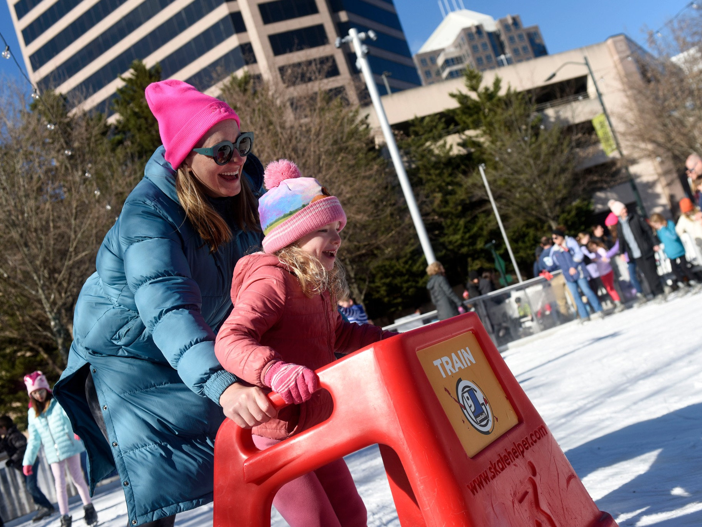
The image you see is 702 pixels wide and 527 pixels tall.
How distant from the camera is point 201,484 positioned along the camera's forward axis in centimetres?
212

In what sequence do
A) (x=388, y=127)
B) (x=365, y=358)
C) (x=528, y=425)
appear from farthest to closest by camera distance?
(x=388, y=127), (x=528, y=425), (x=365, y=358)

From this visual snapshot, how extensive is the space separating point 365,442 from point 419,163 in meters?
32.9

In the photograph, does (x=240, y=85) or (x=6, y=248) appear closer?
(x=6, y=248)

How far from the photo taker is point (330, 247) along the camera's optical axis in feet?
7.17

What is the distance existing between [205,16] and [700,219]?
43450mm

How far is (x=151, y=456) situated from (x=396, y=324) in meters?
10.1

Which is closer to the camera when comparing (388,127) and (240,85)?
(388,127)

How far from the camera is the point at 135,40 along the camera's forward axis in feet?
168

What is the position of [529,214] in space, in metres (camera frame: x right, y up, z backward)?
(9.20, 2.52, -33.88)

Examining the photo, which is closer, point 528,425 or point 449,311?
point 528,425

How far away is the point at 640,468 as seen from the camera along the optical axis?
2.98 metres

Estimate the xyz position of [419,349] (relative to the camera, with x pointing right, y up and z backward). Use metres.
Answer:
(0.18, -0.22, -1.69)

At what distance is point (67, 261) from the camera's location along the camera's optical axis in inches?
592

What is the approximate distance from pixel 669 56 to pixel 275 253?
33.9m

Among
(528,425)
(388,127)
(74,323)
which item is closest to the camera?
(528,425)

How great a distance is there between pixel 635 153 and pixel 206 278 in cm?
3558

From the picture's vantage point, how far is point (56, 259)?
15.4 metres

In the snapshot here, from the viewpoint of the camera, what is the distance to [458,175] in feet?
114

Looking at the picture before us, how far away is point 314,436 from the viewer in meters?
1.67

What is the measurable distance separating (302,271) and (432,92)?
39.4 meters

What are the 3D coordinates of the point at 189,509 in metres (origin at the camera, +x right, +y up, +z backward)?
(-0.49, -0.75, -2.02)

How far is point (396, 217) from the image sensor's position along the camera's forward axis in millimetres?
27014
